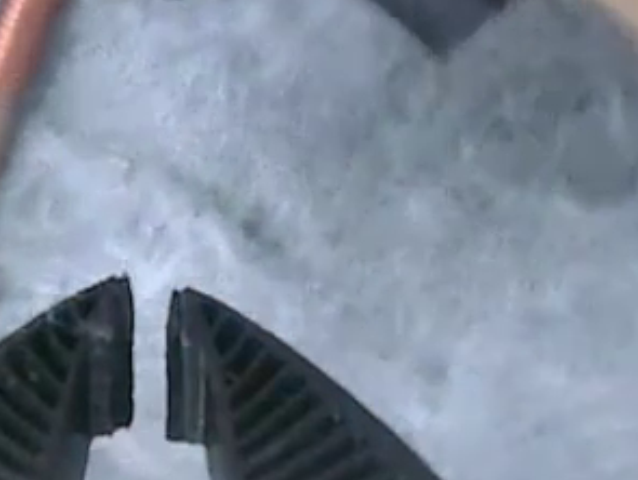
Pixel (61, 154) is how far from pixel (401, 5) (m)? Digits only.
0.061
camera to pixel (61, 154) distance pls
(Unit: m) Digits only.
0.159
Can you tell if pixel (535, 455) is more than 0.13 m away from the camera? True or false?
True.
Estimate the camera's range to pixel (401, 5). (Unit: m) Digits only.
0.150
Give me the range from the camera to pixel (550, 145). (Unit: m) Digits only.
0.166
Guess how far pixel (608, 27) is from the lens. (Unit: m) Digits only.
0.160
Find the depth of pixel (602, 260). (Unit: m) Digits only.
0.175
